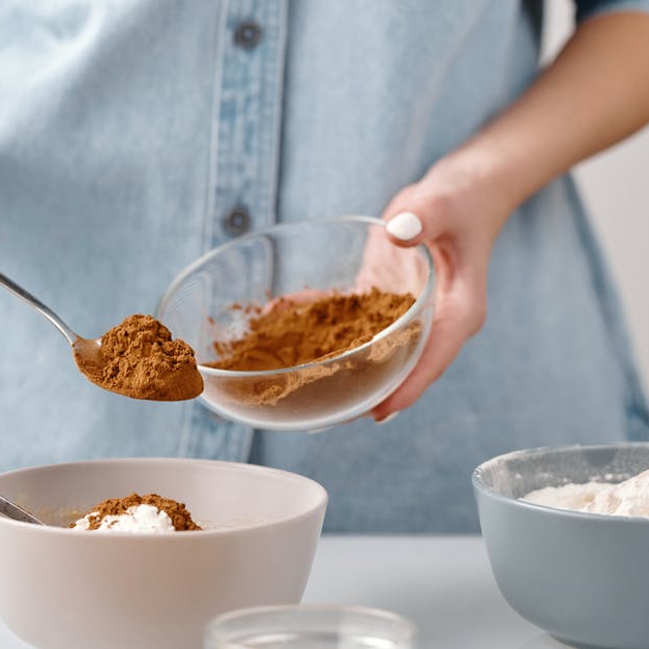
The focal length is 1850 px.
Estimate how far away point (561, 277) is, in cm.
98.1
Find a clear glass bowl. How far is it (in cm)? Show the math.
Pixel: (293, 273)
Edges: (176, 335), (433, 296)
Size in the image = sqrt((433 - 176)^2 + (335 - 296)^2) = 260 px
Actual size: about 11.5 cm
Depth = focal length * actual size / size in the image = 1850 * 11.5 / 260 = 81.8 cm
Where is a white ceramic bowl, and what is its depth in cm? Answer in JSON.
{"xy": [144, 564], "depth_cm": 65.6}
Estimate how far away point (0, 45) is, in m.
0.964
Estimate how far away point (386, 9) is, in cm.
91.4
